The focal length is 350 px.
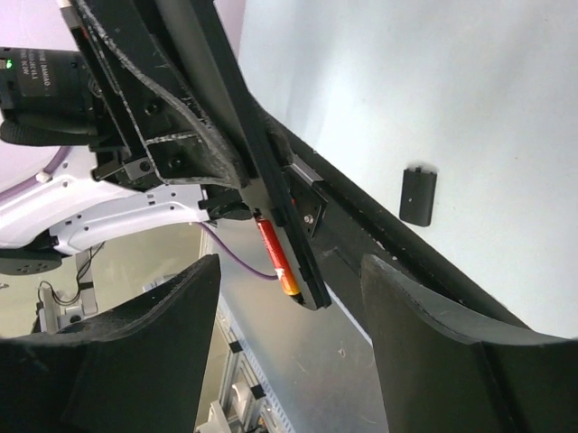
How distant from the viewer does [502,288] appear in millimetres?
310

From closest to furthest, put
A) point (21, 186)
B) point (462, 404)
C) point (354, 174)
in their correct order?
point (462, 404) → point (21, 186) → point (354, 174)

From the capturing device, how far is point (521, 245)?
0.29 m

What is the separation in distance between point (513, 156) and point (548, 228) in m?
0.06

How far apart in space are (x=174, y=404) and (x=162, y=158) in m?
0.13

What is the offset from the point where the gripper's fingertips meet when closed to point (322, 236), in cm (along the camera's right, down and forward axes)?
(4.5, 0.9, 36.5)

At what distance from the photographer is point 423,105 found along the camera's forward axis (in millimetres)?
353

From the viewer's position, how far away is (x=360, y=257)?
45.4 centimetres

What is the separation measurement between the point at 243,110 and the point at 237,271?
712 mm

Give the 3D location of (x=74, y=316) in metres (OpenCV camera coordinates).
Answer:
(-0.522, 0.233, 0.835)

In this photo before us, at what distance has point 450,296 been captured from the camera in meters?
0.36

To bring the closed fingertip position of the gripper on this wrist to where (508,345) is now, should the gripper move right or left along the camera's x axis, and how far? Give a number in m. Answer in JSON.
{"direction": "right", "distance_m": 0.030}

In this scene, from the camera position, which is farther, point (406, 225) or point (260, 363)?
point (260, 363)

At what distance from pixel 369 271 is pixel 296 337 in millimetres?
534

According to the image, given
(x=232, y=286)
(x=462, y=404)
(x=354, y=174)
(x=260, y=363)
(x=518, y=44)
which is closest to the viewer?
(x=462, y=404)

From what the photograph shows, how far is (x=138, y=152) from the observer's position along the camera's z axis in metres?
0.20

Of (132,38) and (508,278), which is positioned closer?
(132,38)

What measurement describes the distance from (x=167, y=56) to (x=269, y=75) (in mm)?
468

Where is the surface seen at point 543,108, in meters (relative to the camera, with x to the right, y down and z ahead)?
(0.190, -0.084, 0.266)

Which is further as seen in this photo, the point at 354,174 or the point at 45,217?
the point at 354,174

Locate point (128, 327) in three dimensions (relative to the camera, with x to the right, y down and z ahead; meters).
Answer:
(-0.034, 0.023, 0.072)

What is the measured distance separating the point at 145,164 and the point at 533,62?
0.29 metres

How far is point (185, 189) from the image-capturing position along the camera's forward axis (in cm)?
47.0

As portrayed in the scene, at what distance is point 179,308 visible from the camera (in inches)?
3.69

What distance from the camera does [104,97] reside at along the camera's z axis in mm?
188

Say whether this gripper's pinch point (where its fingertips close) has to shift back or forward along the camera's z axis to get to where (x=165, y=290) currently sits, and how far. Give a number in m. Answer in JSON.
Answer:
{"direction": "back", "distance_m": 0.049}

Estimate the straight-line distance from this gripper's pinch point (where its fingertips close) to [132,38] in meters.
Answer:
0.12
